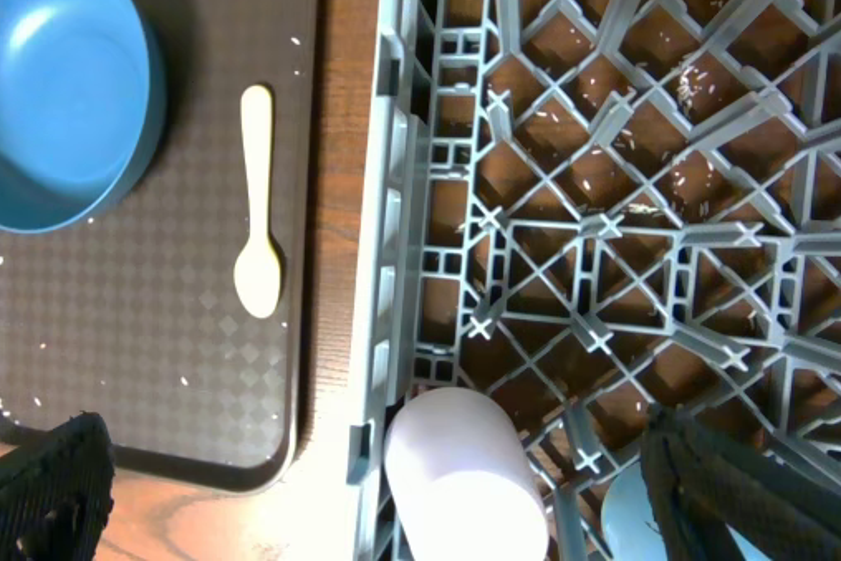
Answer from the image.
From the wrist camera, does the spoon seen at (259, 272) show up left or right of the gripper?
left
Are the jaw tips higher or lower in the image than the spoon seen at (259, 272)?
lower
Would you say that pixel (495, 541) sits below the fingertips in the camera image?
yes
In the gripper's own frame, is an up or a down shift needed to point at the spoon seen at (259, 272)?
down
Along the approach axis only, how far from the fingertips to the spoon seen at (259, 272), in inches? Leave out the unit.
10.4
